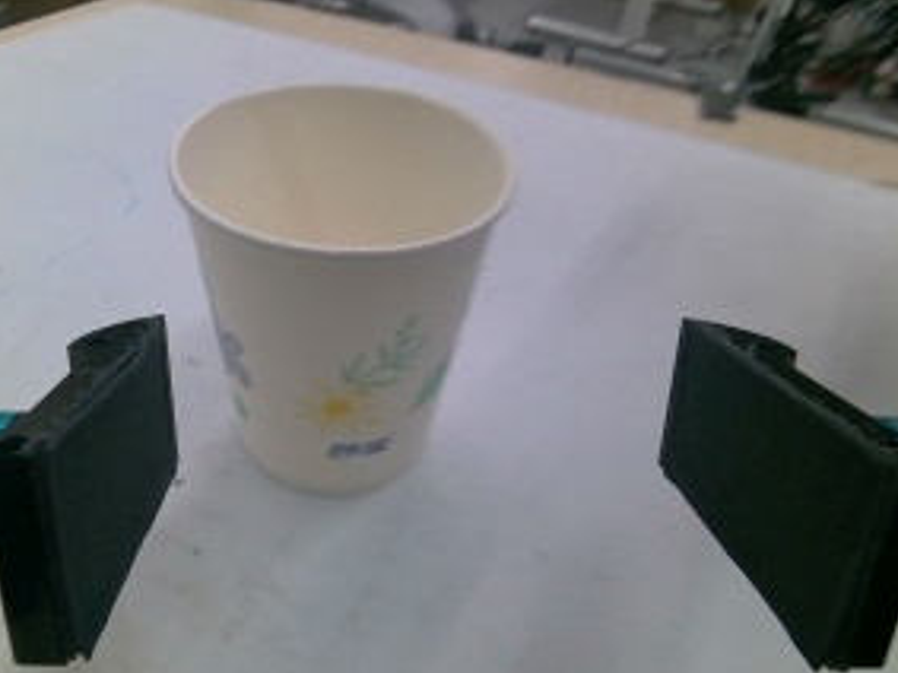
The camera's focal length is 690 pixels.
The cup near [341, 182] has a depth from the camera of 7 in.
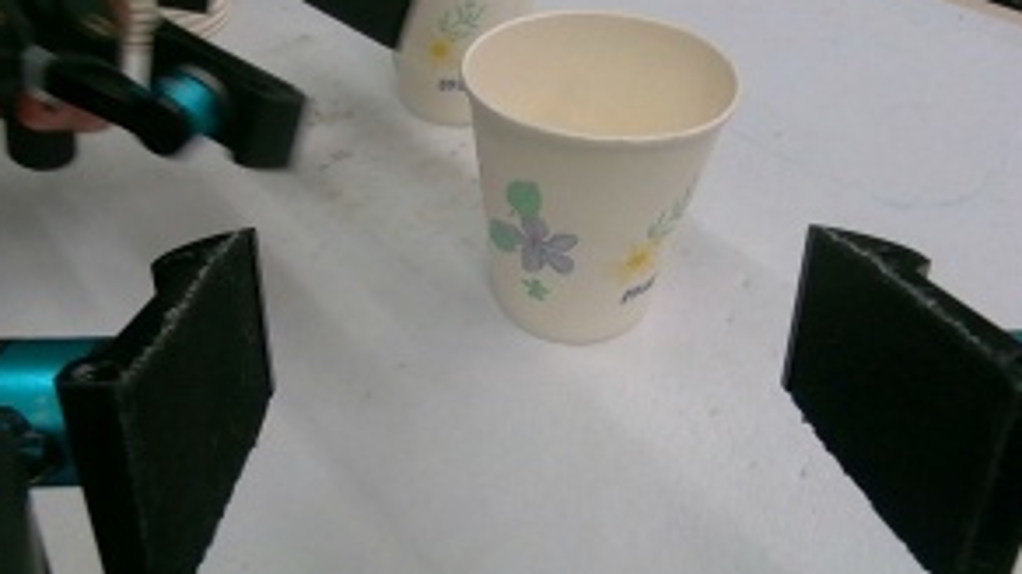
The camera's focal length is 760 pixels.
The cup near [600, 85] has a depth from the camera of 9 in.
